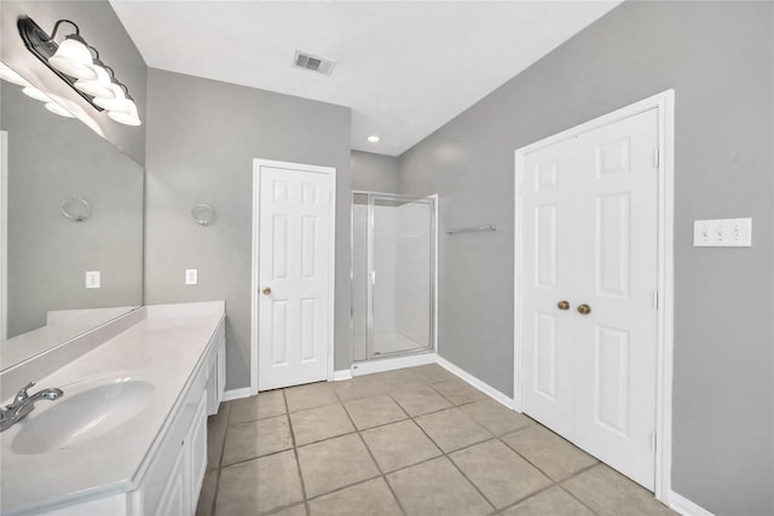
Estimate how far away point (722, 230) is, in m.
1.29
